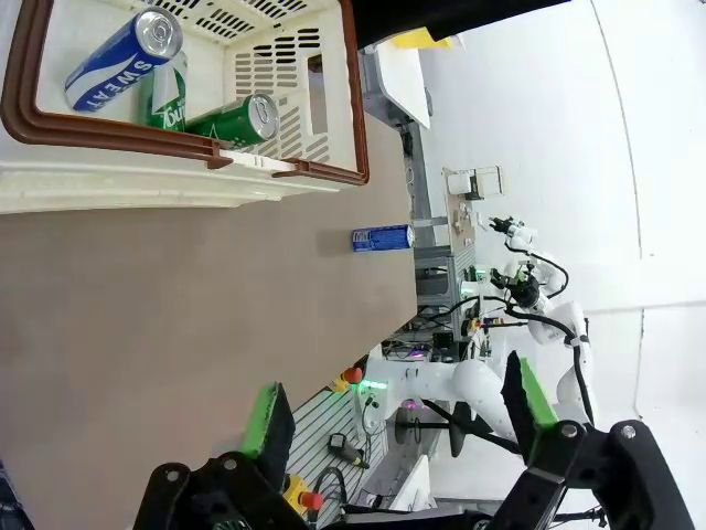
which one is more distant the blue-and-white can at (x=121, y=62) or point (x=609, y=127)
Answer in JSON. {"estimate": "point (x=609, y=127)"}
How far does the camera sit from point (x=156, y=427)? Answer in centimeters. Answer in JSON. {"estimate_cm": 39.6}
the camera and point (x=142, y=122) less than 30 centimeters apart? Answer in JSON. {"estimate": false}
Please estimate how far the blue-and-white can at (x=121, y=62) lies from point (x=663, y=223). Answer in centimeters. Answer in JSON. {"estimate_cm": 485.6}
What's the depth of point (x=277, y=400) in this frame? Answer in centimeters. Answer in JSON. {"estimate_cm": 12.7}
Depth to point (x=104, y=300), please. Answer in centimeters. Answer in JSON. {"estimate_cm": 34.9}
